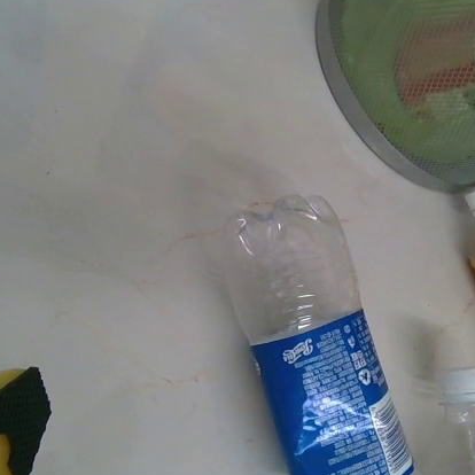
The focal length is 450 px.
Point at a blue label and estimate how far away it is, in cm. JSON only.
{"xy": [342, 438], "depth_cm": 19.4}
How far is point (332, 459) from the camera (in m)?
0.191
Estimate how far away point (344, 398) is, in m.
0.196
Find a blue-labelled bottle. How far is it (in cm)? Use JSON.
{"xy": [291, 275], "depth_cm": 20.6}
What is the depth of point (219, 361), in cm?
22.8
